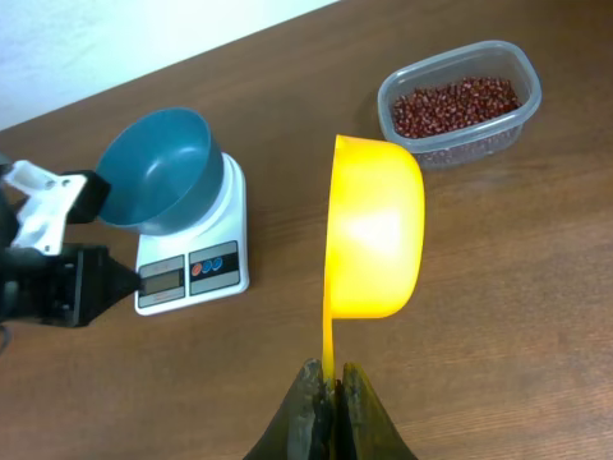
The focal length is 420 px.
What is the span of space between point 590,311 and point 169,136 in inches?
20.64

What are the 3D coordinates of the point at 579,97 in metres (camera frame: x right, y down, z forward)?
(0.313, -0.152, 0.450)

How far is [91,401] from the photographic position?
510 mm

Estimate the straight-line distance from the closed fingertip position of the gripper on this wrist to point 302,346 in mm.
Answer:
358

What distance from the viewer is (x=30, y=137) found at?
2.779 ft

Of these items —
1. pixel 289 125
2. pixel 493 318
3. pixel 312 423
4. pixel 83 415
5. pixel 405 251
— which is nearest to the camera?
pixel 312 423

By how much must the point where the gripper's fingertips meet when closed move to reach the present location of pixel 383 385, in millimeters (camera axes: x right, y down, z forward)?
(68, 114, 298)

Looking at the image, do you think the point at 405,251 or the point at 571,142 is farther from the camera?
the point at 571,142

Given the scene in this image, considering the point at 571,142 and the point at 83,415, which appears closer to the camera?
the point at 571,142

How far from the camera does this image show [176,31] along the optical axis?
2.395 feet

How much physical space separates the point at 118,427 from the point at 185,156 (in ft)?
1.111

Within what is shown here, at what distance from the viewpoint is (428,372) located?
0.383m

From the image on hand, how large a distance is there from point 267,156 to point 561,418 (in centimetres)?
45.2

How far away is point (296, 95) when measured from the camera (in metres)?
0.624

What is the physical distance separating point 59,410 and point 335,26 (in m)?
0.665

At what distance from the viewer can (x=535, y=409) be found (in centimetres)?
33.7

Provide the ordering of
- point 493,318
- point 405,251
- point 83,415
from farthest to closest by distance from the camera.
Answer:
point 83,415
point 493,318
point 405,251

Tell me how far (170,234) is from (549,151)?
1.474 ft

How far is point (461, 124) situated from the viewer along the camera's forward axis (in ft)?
1.446

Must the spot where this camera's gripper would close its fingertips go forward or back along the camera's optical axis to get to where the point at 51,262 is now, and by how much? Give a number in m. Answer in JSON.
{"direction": "forward", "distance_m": 0.241}

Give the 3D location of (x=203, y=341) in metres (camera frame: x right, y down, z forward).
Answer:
(-0.118, 0.129, 0.489)

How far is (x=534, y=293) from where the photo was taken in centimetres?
37.7

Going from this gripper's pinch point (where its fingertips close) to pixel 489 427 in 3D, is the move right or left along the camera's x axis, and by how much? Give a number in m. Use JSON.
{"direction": "right", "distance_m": 0.151}

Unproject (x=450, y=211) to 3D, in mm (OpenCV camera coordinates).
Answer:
(159, -20, 447)

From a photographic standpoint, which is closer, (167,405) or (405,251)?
(405,251)

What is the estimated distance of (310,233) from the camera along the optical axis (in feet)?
1.647

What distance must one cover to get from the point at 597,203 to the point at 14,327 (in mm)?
755
